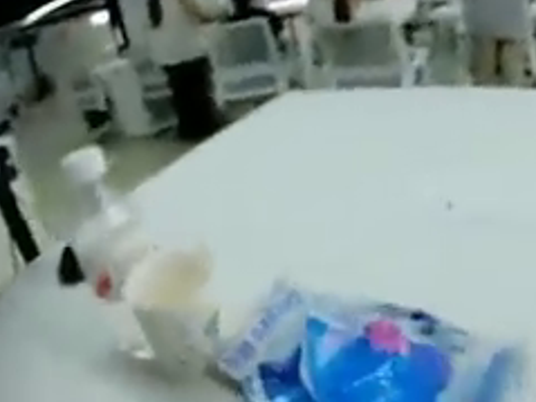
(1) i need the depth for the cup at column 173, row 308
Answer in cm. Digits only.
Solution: 32.3
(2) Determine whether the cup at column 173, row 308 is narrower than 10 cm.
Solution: yes
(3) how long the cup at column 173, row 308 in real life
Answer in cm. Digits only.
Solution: 9.5
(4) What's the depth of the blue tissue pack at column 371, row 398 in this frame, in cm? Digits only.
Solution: 26.2
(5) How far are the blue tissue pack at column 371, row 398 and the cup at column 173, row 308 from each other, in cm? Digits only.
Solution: 14.4
